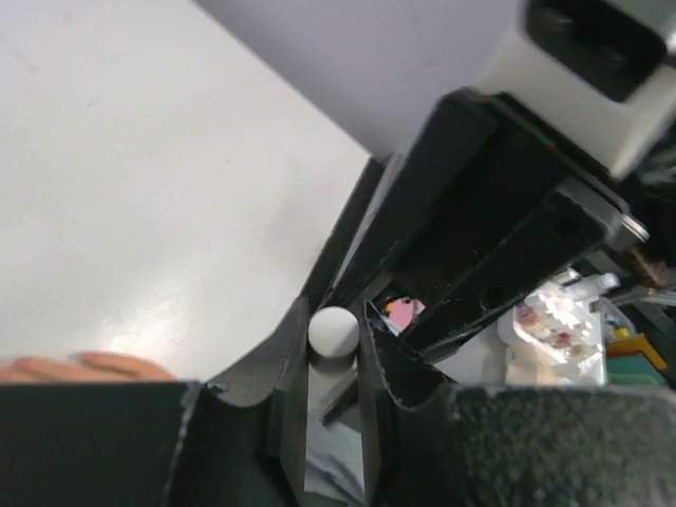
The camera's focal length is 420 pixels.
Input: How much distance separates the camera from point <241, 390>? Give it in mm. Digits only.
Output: 72
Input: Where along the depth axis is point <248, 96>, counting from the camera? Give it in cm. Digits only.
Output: 64.5
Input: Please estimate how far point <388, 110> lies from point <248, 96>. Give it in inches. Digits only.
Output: 9.8
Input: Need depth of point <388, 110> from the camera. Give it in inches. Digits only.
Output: 29.2
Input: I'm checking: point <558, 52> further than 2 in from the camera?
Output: yes
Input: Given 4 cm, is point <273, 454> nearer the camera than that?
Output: no
